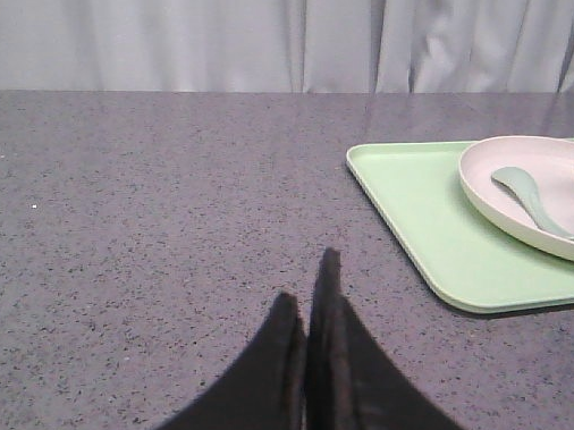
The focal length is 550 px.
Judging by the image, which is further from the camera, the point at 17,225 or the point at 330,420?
the point at 17,225

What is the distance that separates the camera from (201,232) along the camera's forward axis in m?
0.460

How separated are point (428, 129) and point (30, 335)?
0.506m

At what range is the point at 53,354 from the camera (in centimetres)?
34.1

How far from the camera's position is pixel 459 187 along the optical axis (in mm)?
550

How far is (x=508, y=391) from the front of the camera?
0.333m

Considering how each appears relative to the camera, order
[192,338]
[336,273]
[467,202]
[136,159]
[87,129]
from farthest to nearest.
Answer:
[87,129], [136,159], [467,202], [192,338], [336,273]

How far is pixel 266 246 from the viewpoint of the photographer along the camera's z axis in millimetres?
448

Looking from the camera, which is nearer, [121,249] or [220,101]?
[121,249]

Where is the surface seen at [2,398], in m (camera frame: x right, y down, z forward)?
(-0.153, 0.099, 0.312)

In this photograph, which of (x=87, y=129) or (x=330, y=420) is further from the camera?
(x=87, y=129)

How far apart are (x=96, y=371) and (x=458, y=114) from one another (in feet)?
1.912

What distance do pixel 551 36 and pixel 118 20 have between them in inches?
24.11

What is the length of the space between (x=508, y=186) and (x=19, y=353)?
1.412 feet

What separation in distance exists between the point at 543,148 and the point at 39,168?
0.516 m

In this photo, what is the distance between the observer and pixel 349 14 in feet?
2.374

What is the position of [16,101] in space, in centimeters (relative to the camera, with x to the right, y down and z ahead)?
(-31.3, -13.2, 66.8)

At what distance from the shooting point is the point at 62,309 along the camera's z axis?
375 mm

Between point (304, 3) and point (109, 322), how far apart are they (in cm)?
50.4

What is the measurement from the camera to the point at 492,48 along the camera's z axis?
2.634ft

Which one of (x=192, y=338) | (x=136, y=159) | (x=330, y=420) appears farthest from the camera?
(x=136, y=159)

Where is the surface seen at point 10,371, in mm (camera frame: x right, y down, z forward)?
(-156, 89, 329)

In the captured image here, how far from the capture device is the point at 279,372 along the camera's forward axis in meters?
0.087
